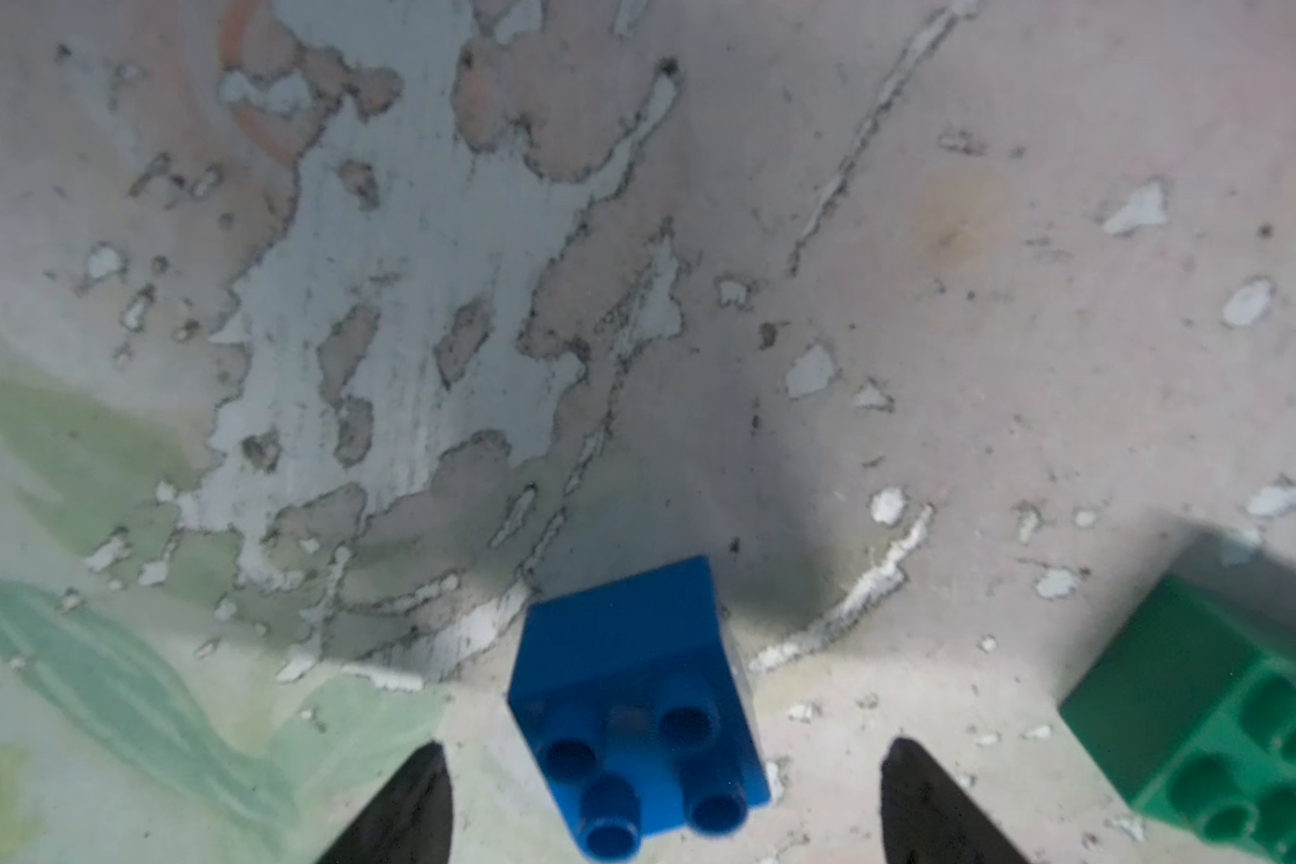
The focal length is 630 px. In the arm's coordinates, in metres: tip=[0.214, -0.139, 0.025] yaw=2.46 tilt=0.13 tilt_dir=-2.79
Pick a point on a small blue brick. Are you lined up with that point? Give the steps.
Small blue brick: at (633, 697)
Where the gripper would land: (666, 750)
Offset right in the picture ≈ -0.004 m
Offset up in the picture ≈ 0.013 m
Picture right, in the arm's axes = (cos(yaw), sin(yaw)) = (cos(2.46), sin(2.46)) = (-0.777, 0.630)
Picture up, in the arm's axes = (-sin(yaw), cos(yaw)) = (-0.630, -0.777)
Move = offset right × picture right + offset up × picture up = -0.004 × (-0.777, 0.630) + 0.013 × (-0.630, -0.777) = (-0.005, -0.013) m
Goal = tip + move = (0.214, -0.139) + (-0.005, -0.013) = (0.209, -0.152) m
Length of the move = √((-0.005)² + (-0.013)²) = 0.014 m
Lined up (within 0.02 m)? 0.014 < 0.02, so yes
